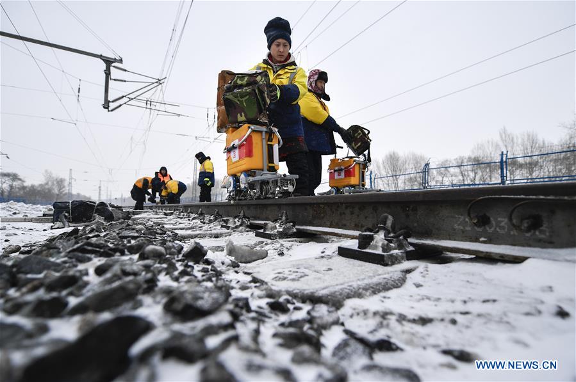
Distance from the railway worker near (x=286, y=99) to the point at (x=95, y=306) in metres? That's roughly 1.73m.
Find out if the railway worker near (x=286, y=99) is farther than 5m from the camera Nope.
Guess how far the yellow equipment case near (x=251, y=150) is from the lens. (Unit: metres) Its depth is about 2.01m.
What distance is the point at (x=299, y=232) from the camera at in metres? Roughly 1.56m from the viewpoint.
